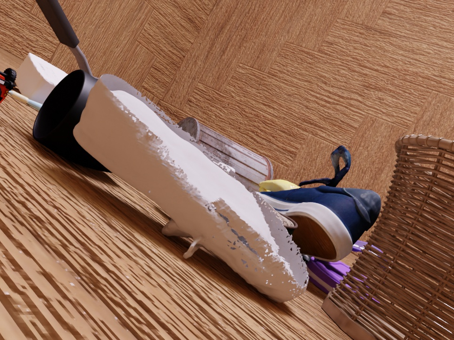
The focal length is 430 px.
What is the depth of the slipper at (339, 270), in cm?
66.5
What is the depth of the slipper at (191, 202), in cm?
37.1
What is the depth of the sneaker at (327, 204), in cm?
64.8
